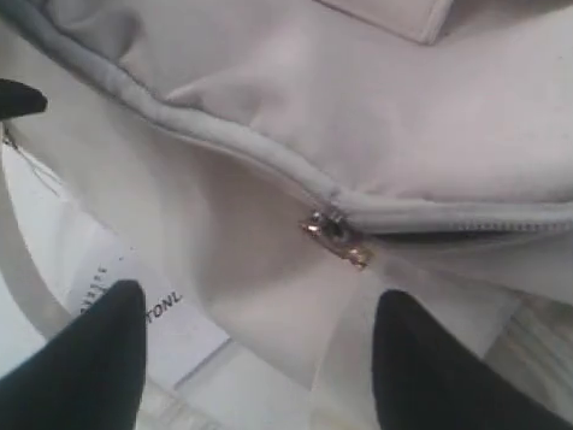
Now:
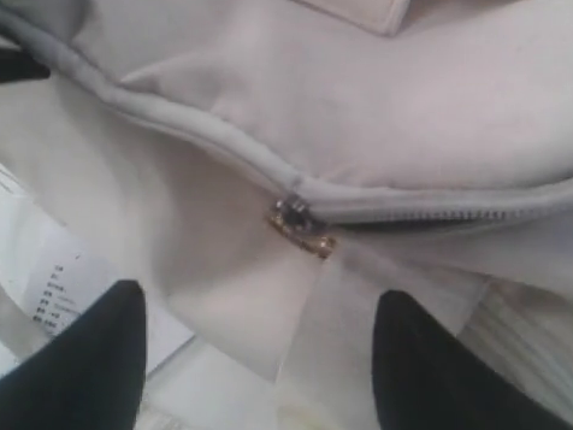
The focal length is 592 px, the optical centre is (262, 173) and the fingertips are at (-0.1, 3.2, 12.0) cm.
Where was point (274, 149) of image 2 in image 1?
[312, 162]
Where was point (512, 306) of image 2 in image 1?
[542, 321]
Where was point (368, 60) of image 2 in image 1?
[403, 72]
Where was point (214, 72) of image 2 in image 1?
[255, 87]
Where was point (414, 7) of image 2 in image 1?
[454, 15]
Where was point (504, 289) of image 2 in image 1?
[536, 304]
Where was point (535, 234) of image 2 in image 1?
[567, 249]
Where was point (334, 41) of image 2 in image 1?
[369, 53]
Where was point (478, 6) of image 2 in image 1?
[518, 14]
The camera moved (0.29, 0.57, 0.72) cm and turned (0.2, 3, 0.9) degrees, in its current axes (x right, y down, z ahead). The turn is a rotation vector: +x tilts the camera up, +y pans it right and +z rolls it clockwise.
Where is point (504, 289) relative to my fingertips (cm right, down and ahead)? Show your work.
Same point in image 1: (536, 304)
Lens distortion: small, but there's too little parallax to triangulate reliably
Estimated depth ≈ 15.7 cm
Right of the camera = (x - centre x) * depth / focal length = (504 - 262) * 15.7 / 592 = 6.4 cm
Down from the camera = (y - centre y) * depth / focal length = (289 - 173) * 15.7 / 592 = 3.1 cm
From the fingertips = (right, down, depth) - fingertips = (6.4, 3.1, 15.7) - (-0.1, 3.2, 12.0) = (6.5, -0.1, 3.7) cm
Would the fingertips close on that exact spot? no
